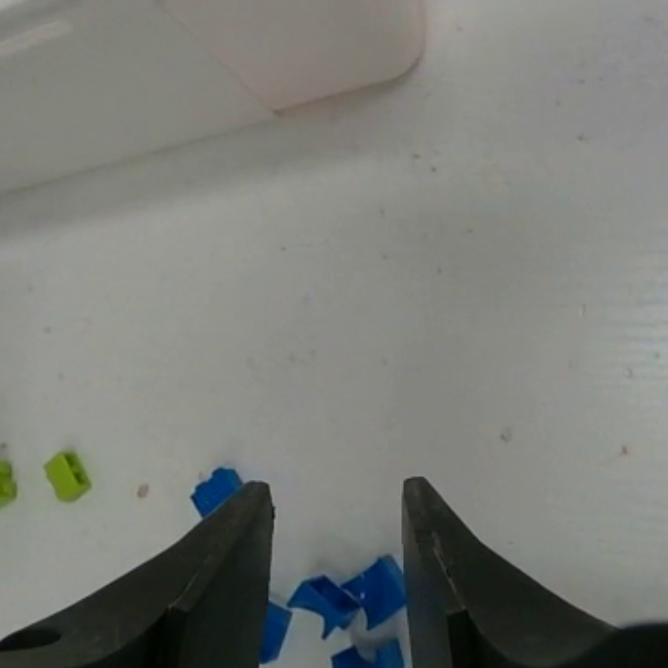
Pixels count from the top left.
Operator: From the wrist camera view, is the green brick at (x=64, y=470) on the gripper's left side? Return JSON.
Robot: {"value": true}
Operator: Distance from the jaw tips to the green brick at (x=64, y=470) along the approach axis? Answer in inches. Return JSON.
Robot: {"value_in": 2.8}
